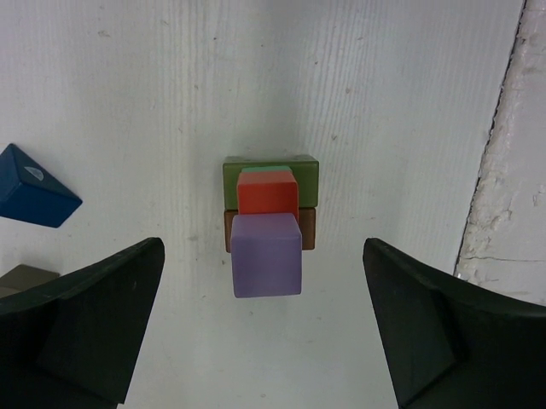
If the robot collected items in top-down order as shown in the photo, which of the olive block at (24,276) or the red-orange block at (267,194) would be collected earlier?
The red-orange block.
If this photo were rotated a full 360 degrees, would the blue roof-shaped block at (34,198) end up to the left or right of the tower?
Left.
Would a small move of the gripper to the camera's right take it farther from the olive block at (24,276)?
Yes.
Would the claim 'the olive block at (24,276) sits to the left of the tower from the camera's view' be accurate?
Yes.
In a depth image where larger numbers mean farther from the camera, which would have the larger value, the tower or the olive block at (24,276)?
The olive block.
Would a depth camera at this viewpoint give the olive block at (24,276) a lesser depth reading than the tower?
No.
